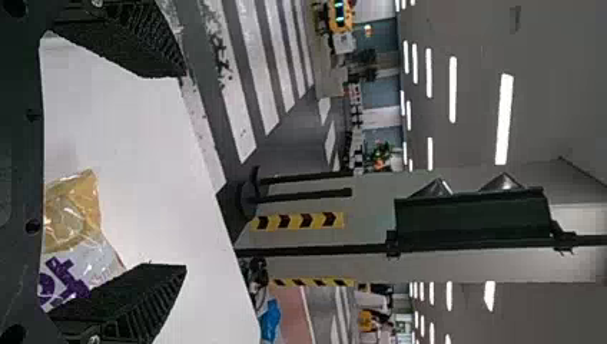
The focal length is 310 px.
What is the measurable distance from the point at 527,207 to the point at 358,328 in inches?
365.18

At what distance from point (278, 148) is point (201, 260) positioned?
3.029 meters

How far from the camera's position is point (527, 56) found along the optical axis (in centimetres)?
311.7

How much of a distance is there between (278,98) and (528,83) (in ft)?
8.768

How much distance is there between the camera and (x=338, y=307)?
263.11 inches

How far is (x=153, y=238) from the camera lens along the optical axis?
0.476 m

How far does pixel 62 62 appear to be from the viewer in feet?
1.162

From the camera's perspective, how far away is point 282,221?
2.567 m

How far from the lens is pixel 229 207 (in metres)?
2.325

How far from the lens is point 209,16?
2.261 m

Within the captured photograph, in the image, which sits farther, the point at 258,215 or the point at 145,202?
the point at 258,215

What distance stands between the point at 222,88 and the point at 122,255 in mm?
2122

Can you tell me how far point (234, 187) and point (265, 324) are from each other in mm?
1215

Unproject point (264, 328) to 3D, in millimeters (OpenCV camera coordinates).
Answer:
(-334, 1339, 2612)

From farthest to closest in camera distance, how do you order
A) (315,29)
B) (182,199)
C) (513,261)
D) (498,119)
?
(315,29) > (498,119) > (513,261) > (182,199)

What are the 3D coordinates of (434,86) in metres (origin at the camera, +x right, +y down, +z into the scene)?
(3.103, -1.991, 7.337)

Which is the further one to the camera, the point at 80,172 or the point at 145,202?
the point at 145,202

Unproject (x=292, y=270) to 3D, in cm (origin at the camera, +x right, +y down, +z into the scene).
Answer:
(-9.6, 87.7, 273.3)

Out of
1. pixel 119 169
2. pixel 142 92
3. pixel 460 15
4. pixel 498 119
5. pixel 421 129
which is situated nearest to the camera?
pixel 119 169

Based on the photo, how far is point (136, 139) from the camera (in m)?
0.458

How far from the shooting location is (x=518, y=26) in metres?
3.239

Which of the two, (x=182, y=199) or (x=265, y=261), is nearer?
(x=182, y=199)

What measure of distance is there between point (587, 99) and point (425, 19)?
623.0 centimetres
